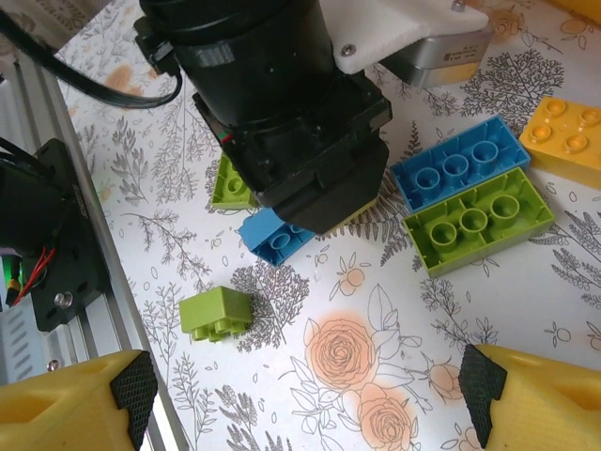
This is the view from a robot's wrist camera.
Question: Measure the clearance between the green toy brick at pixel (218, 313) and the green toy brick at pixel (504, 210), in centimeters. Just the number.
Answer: 10.6

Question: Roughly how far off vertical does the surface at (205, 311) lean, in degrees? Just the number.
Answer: 89

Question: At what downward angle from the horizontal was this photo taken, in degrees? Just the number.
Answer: 60

